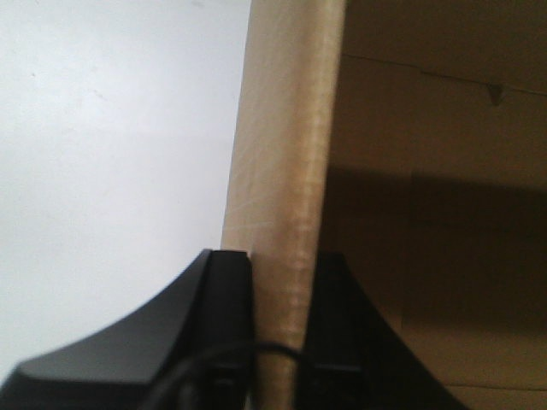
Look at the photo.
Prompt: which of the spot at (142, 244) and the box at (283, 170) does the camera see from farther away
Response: spot at (142, 244)

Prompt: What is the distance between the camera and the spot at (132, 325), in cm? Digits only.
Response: 7.5

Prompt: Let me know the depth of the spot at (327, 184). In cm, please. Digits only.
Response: 35.0

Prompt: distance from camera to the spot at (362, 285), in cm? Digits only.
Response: 34.1

